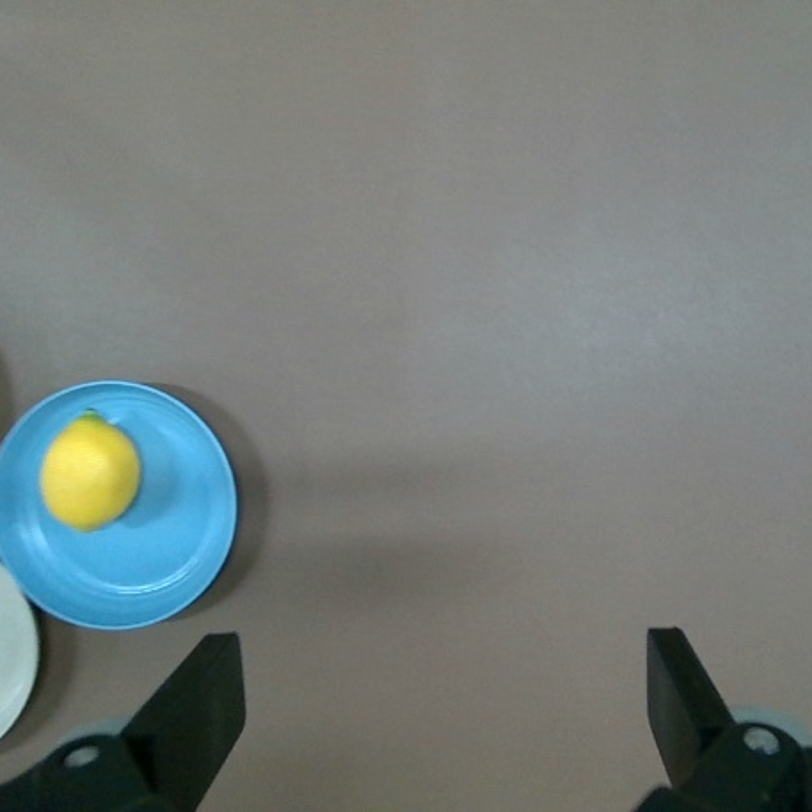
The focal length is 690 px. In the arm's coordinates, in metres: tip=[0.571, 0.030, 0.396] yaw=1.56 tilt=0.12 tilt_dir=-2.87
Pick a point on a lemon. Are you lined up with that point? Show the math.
Lemon: pixel (91, 473)
Going straight down, the gripper lands at: (491, 460)
Offset right in the picture ≈ -0.296 m
Offset up in the picture ≈ -0.001 m
Picture right, in the arm's axes = (cos(yaw), sin(yaw)) = (cos(1.56), sin(1.56)) = (0.011, 1.000)
Picture up, in the arm's axes = (-sin(yaw), cos(yaw)) = (-1.000, 0.011)
Move = offset right × picture right + offset up × picture up = -0.296 × (0.011, 1.000) + (-0.001) × (-1.000, 0.011) = (-0.002, -0.296) m
Goal = tip + move = (0.571, 0.030) + (-0.002, -0.296) = (0.569, -0.266) m
Length of the move = √((-0.002)² + (-0.296)²) = 0.296 m
Lined up (within 0.02 m)? 0.296 ≥ 0.02, so no
